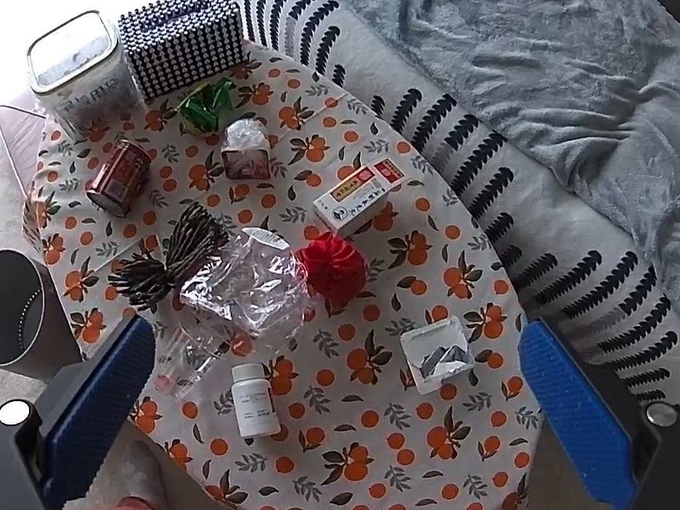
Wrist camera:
**Question:** Would the red can located at column 117, row 176 appear on the left or right if this photo were shown mirrored?
**Answer:** Right.

**Question:** Should the camera pan right to bring the red can located at column 117, row 176 to the centre of the shot?
**Answer:** No.

